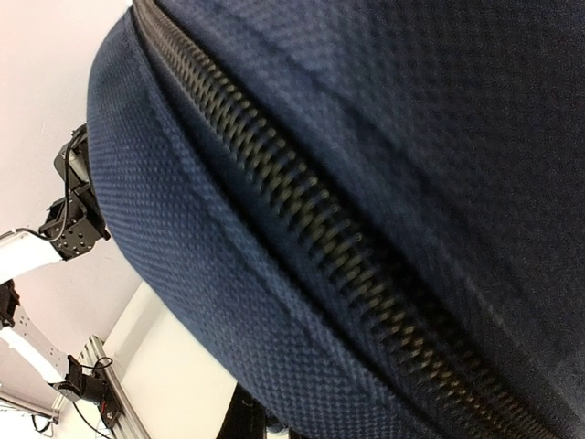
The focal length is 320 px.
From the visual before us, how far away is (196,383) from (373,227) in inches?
21.91

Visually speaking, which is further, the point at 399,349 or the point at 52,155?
the point at 52,155

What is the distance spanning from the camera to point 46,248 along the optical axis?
0.321m

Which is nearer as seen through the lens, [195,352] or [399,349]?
[399,349]

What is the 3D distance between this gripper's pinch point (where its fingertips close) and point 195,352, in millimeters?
519

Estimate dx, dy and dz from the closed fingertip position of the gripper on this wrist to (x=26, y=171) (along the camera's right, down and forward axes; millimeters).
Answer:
(-603, -164, 457)

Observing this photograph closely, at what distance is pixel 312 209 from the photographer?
0.174 ft

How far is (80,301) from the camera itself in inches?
27.11

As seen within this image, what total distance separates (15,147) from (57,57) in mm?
234

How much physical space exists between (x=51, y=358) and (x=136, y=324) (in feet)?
0.839

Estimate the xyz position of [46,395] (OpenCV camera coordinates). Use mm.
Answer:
(-692, 506, 626)

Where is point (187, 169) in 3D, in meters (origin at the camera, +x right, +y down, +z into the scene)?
(-0.020, -0.010, 0.063)

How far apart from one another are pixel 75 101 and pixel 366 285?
32.02 inches

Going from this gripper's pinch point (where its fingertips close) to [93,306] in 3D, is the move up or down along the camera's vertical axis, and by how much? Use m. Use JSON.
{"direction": "down", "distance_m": 0.181}

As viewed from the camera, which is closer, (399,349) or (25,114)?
(399,349)

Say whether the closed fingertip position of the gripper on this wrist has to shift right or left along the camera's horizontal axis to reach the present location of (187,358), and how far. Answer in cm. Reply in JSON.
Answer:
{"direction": "left", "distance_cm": 18.9}

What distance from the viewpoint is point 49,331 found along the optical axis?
24.87 inches

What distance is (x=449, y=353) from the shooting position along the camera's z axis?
4.9 centimetres

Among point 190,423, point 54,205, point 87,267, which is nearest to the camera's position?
point 54,205

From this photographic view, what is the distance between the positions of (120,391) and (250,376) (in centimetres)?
72.1

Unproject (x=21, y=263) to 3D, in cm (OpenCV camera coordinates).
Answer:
(-36.0, 5.9, 32.1)

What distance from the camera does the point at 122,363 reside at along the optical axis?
638mm

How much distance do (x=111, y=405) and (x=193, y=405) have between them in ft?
0.835

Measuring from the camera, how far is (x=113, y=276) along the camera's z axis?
748 mm

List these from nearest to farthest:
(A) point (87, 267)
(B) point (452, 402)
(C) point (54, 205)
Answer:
(B) point (452, 402) < (C) point (54, 205) < (A) point (87, 267)

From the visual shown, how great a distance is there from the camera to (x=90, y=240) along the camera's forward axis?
1.090ft

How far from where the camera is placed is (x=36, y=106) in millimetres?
536
